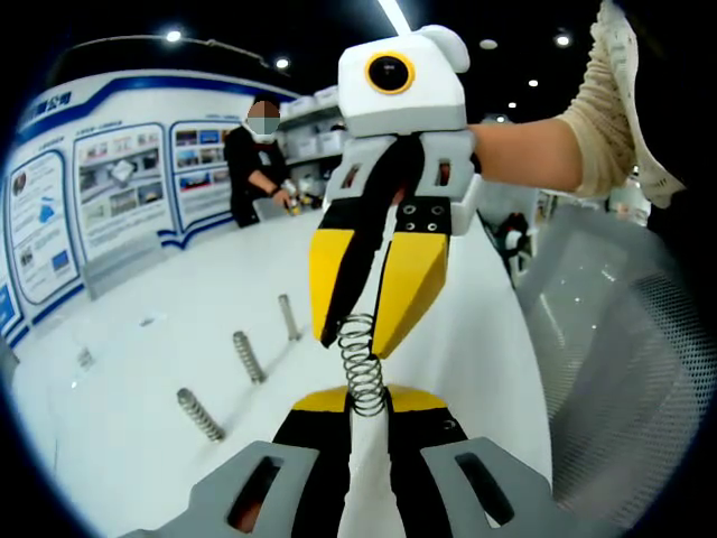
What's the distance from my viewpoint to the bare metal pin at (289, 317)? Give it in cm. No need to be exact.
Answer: 25 centimeters
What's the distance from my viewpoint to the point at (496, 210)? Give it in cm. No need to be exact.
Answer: 111 centimeters
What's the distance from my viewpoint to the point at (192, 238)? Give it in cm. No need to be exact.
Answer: 181 centimeters
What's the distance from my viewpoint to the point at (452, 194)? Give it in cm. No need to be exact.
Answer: 9 centimeters
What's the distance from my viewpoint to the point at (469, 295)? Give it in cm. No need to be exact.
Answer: 32 centimeters
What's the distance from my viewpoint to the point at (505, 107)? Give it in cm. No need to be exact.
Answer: 343 centimeters
